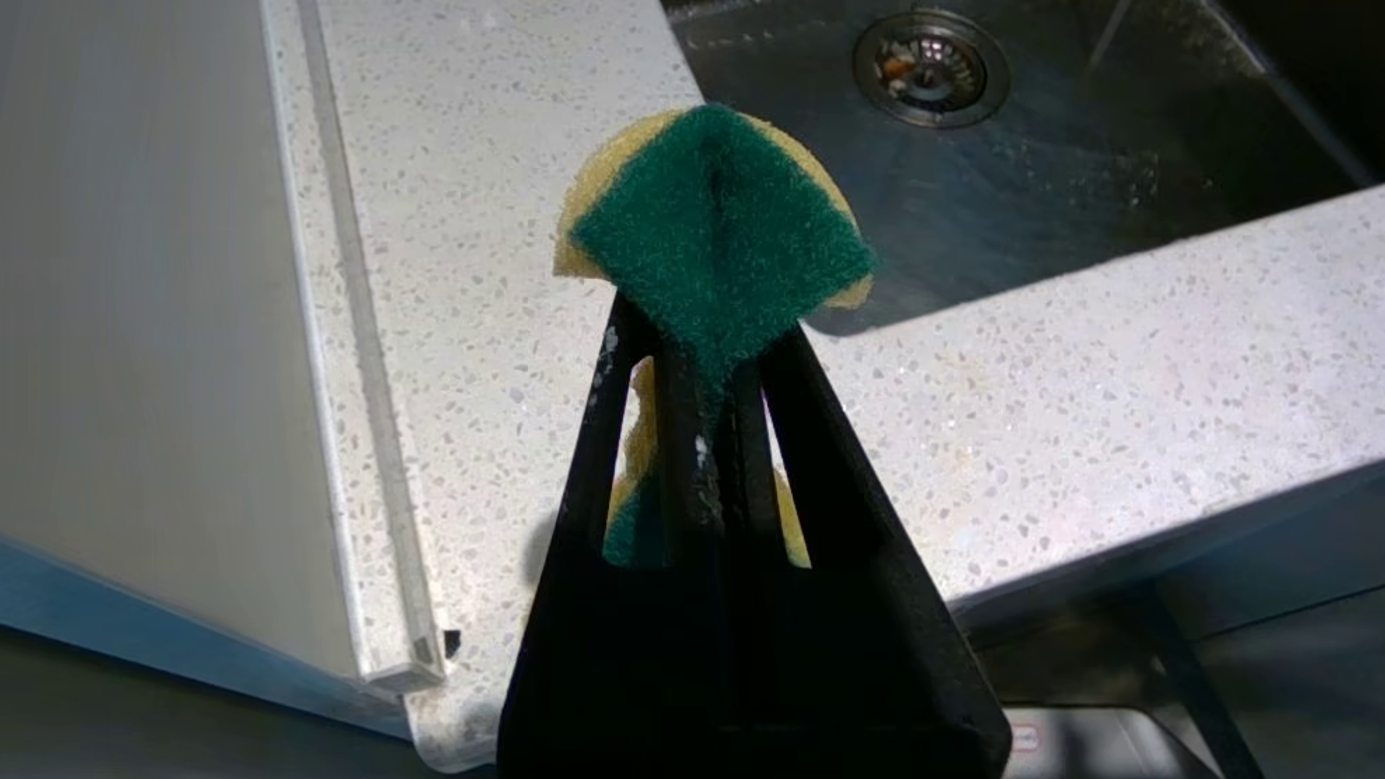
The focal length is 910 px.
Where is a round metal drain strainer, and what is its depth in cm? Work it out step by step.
Pixel: (931, 70)
Opposite edges: (854, 68), (1007, 68)
Apparent size = 1007 - 854 = 153 px
True size ~ 11.9 cm
Depth = focal length * true size / apparent size = 910 * 11.9 / 153 = 70.8 cm
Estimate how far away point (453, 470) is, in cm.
31.4
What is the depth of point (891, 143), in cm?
66.9
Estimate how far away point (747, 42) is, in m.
0.713
